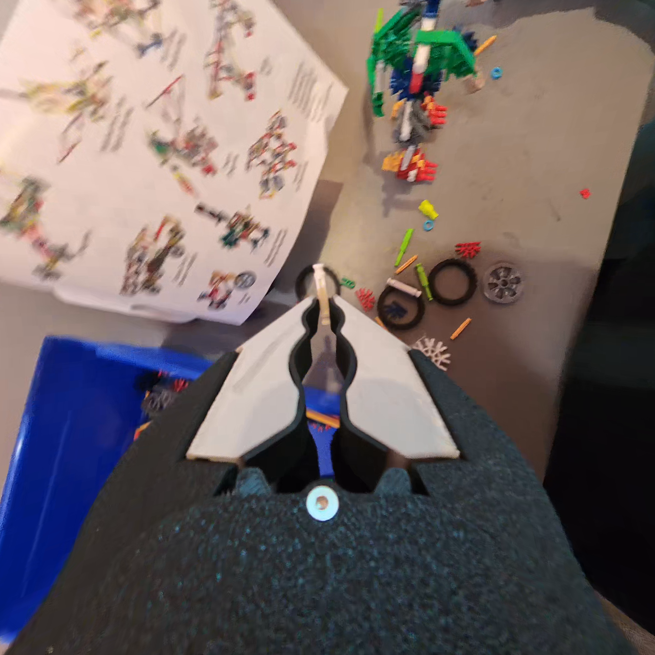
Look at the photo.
Depth check: which is nearer the camera, the instruction sheet at (148, 142) or the grey wheel hub at (503, 282)? Reply in plain English.
=> The instruction sheet is closest.
Report the depth value at the blue bin at (63, 425). Reply in plain English.
=> 20 cm.
Straight-line distance, the grey wheel hub at (503, 282) to the instruction sheet at (148, 142)? Reply in plain English.
=> ~29 cm
I want to know how far the blue bin at (63, 425) is from point (299, 439). Reply in plain English.
=> I'd say 23 cm.
Checking: how far is point (216, 297) from my camera right now? Reply in plain English.
=> It's about 18 cm away.
